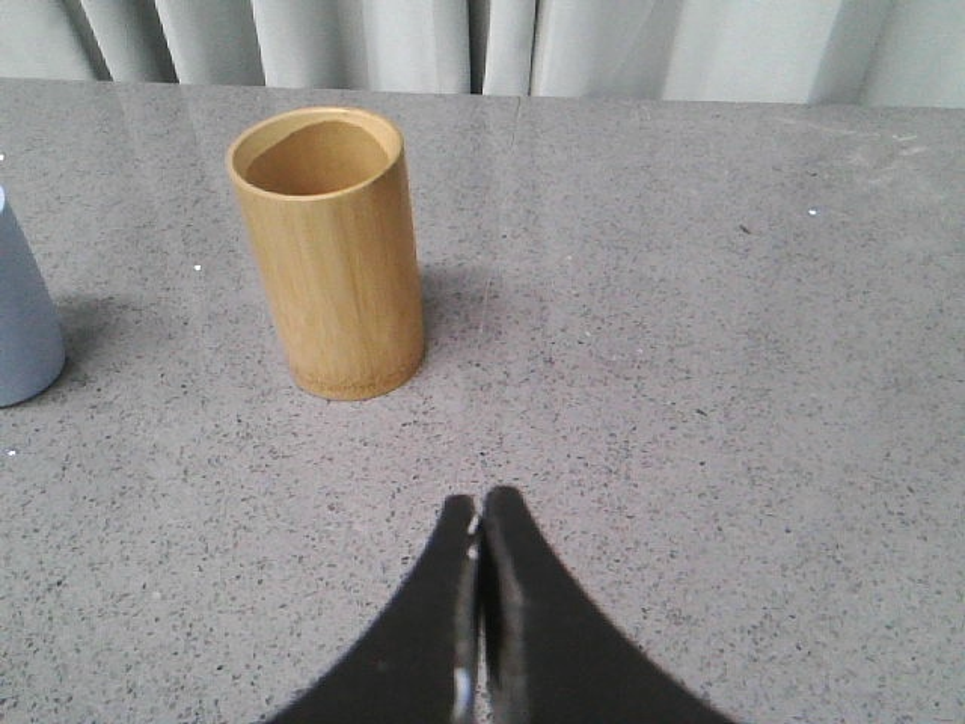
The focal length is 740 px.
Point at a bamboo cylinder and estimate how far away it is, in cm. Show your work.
Position in the image: (320, 180)
Opposite edges: (300, 108), (387, 391)
Span in pixels = sqrt((387 - 300)**2 + (391 - 108)**2) = 296 px
Actual span ~ 14.7 cm
Depth = focal length * actual span / span in pixels = 740 * 14.7 / 296 = 36.8 cm
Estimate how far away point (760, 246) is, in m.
0.485
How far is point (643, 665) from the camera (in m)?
0.069
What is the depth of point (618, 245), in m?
0.489
